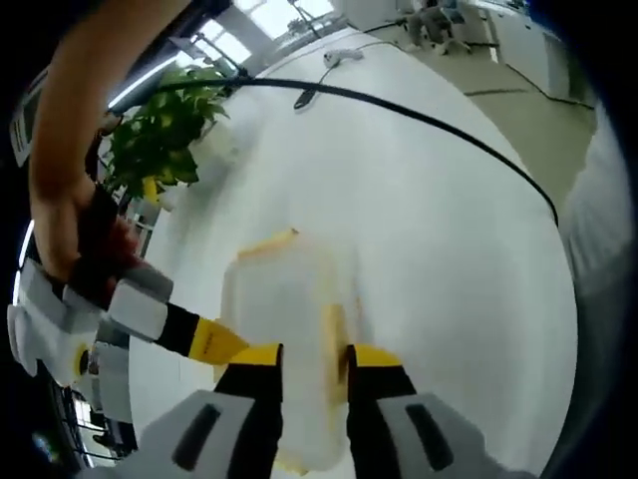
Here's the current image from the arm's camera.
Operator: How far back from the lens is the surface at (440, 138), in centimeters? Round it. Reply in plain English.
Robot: That's 20 centimeters.
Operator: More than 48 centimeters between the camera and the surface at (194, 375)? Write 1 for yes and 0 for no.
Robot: 0
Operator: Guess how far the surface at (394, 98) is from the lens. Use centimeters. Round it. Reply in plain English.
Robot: Depth: 27 centimeters.
